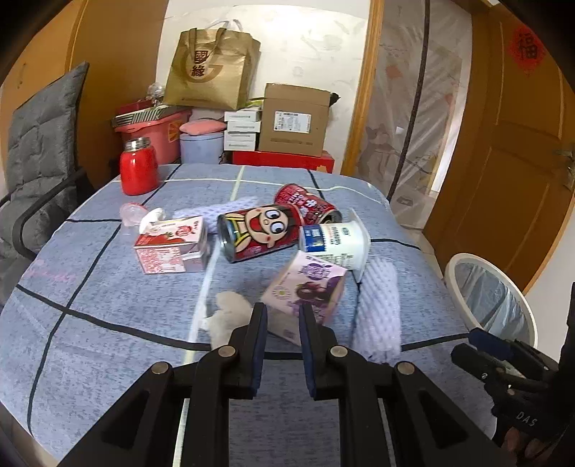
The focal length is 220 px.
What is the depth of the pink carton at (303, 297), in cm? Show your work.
Physical size ≈ 5.1 cm
Opposite edges: (272, 282), (332, 312)
Size in pixels = √((332 - 272)² + (312 - 282)²) = 67 px
Depth = focal length · physical size / size in pixels = 220 · 5.1 / 67 = 16.7 cm
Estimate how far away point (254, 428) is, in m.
0.11
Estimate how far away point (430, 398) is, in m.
0.05
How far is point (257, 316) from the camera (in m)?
0.10
